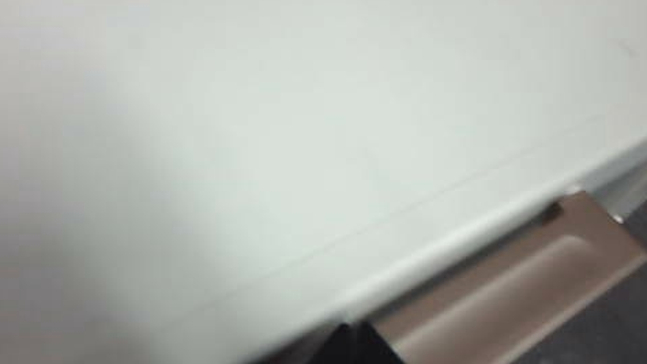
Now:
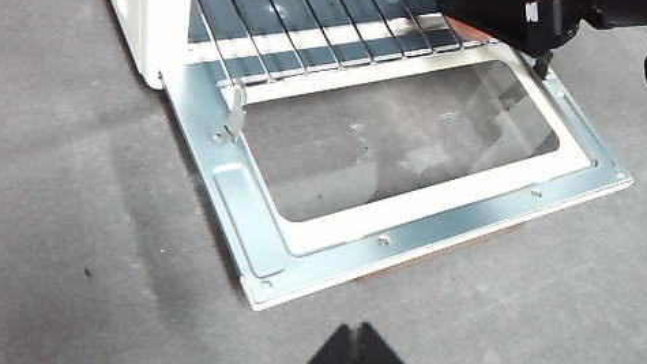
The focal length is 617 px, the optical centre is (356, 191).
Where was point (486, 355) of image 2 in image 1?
out of view
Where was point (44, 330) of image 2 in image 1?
out of view
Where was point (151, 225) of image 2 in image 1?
out of view
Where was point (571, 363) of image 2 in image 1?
out of view
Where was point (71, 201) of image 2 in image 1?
out of view
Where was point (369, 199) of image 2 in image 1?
out of view
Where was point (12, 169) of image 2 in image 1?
out of view
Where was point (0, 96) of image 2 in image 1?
out of view
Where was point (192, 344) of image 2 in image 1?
out of view
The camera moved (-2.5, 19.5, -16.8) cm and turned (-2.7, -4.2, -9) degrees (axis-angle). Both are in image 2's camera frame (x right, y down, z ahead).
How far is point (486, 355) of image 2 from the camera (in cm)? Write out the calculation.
In image 1: out of view, so can't triangulate
Estimated depth ≈ 38.9 cm
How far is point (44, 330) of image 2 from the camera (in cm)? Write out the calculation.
In image 1: out of view, so can't triangulate
Estimated depth ≈ 32.0 cm
